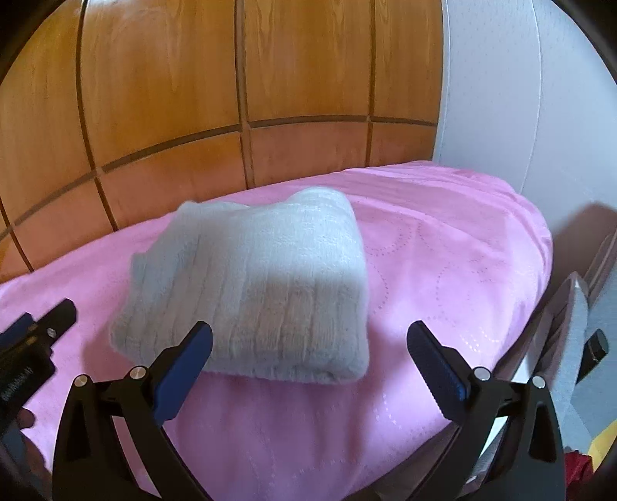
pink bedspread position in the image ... [444, 262]
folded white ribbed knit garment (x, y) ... [262, 284]
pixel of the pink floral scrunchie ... not in frame
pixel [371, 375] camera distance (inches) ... 7.1
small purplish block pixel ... not found
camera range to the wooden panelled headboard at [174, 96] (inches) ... 14.6
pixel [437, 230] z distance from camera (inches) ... 14.1
